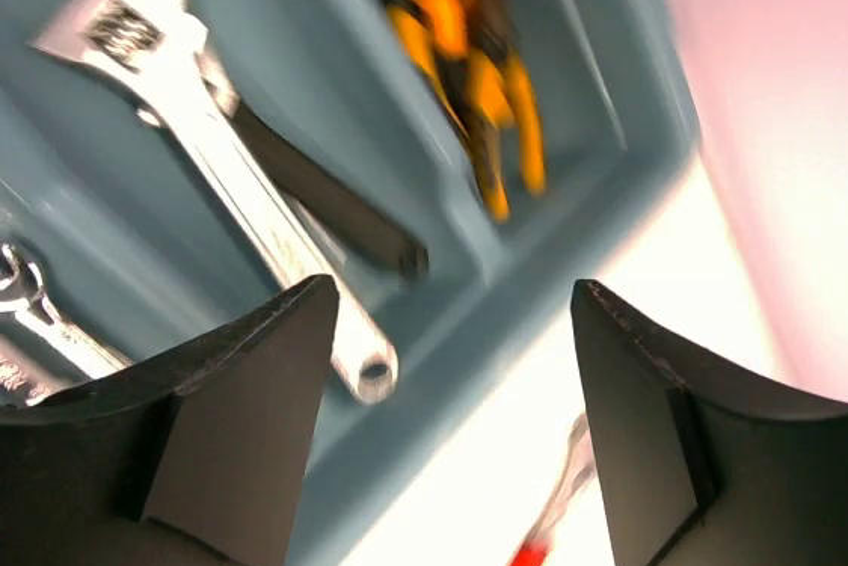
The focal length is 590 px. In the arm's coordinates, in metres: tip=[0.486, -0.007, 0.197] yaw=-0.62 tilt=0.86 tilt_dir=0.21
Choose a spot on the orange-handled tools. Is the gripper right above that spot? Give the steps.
Orange-handled tools: at (453, 47)
Going straight down, the gripper lands at: (267, 190)
Error right in the picture ≈ 0.097 m
Error up in the picture ≈ 0.058 m
Picture right, in the arm's axes = (cos(yaw), sin(yaw)) = (cos(-0.62), sin(-0.62)) = (0.814, -0.581)
Picture up, in the arm's axes = (-sin(yaw), cos(yaw)) = (0.581, 0.814)
Move = error right × picture right + error up × picture up = 0.097 × (0.814, -0.581) + 0.058 × (0.581, 0.814) = (0.113, -0.009) m
New position = tip + move = (0.486, -0.007) + (0.113, -0.009) = (0.599, -0.016) m
Length of the move = √(0.113² + (-0.009)²) = 0.113 m
Lined up (within 0.02 m)? 0.113 ≥ 0.02, so no
